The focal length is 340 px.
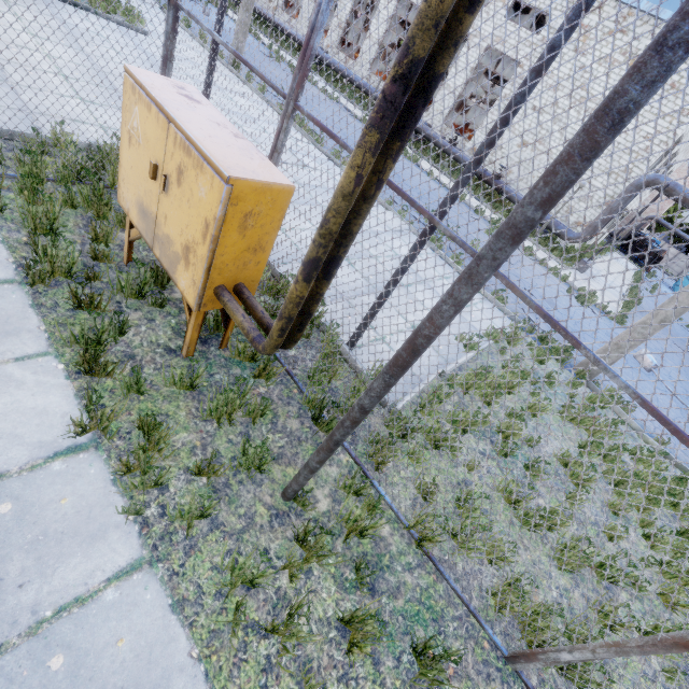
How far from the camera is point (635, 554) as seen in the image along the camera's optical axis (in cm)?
488

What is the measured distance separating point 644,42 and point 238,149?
28.0 meters

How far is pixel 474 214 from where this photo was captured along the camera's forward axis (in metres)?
16.7

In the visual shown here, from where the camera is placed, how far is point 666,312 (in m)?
7.34

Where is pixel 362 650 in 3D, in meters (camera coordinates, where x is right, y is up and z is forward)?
(0.13, -2.16, 2.43)

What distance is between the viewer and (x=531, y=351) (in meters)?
8.22

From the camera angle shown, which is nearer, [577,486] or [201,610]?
[201,610]

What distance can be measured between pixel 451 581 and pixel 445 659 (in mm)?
731

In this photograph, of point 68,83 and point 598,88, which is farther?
point 598,88

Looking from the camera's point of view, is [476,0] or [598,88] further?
[598,88]

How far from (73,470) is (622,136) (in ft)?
94.6

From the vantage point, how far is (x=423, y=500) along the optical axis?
3.83 meters

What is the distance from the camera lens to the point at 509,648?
9.98 ft

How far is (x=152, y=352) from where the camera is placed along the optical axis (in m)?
3.56

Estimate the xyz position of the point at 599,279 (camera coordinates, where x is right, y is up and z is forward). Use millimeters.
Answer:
(15428, 3947, 20875)

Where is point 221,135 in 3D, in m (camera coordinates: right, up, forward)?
(-1.02, 1.73, 2.85)

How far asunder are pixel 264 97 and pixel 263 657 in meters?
15.8

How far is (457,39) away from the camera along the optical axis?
5.32ft

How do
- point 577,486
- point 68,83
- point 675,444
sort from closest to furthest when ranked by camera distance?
point 577,486 → point 68,83 → point 675,444

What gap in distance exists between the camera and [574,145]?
1.25 metres

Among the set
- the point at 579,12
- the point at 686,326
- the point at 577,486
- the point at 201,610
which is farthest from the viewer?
the point at 686,326

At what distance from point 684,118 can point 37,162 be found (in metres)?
28.2

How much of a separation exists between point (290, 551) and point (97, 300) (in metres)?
3.20
